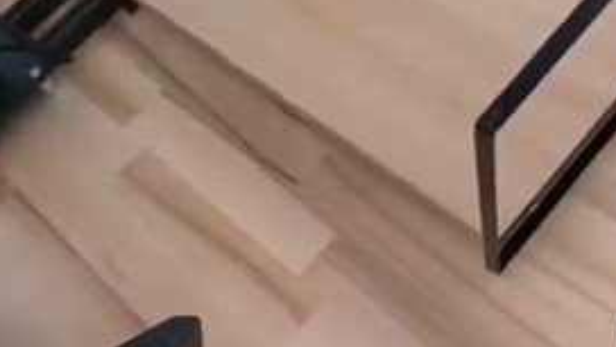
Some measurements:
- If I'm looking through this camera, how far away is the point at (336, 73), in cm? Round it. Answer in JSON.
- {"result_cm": 53}
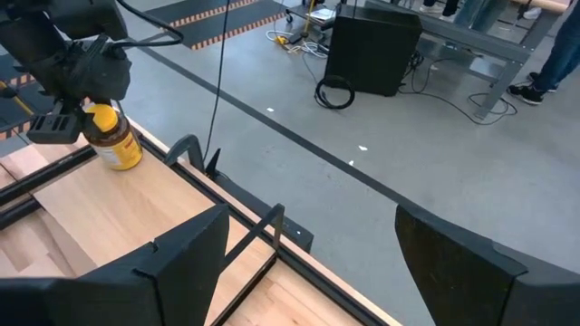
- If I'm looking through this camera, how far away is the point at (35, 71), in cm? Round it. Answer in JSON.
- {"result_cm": 36}
